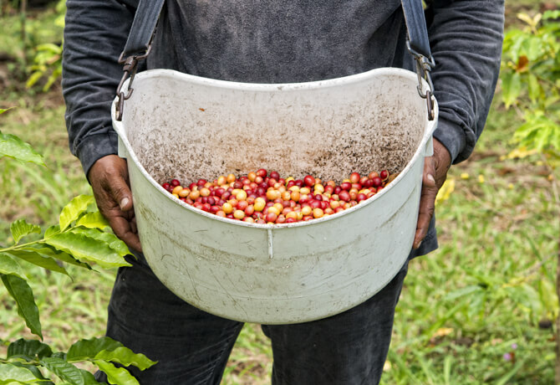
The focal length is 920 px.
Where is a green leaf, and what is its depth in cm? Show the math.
Pixel: (87, 249)
Opposite edges: (50, 237), (129, 264)
Apparent size = sqrt((129 - 50)^2 + (264 - 237)^2) = 83 px
Real size ≈ 9.4 cm
Depth = focal length * real size / apparent size = 920 * 9.4 / 83 = 104.2 cm
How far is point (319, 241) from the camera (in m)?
1.030
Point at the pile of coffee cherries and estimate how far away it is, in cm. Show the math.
Pixel: (277, 195)
Opposite edges: (166, 190), (394, 178)
Apparent size = sqrt((394 - 166)^2 + (190 - 178)^2) = 228 px
Real size ≈ 31.8 cm
Depth = focal length * real size / apparent size = 920 * 31.8 / 228 = 128.3 cm
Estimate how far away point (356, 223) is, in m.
1.037
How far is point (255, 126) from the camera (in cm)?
132.7
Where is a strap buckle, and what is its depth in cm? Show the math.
Pixel: (425, 75)
Opposite edges: (408, 40), (433, 119)
Apparent size = sqrt((433 - 408)^2 + (119 - 40)^2) = 83 px
Real size ≈ 10.2 cm
Depth = focal length * real size / apparent size = 920 * 10.2 / 83 = 113.1 cm
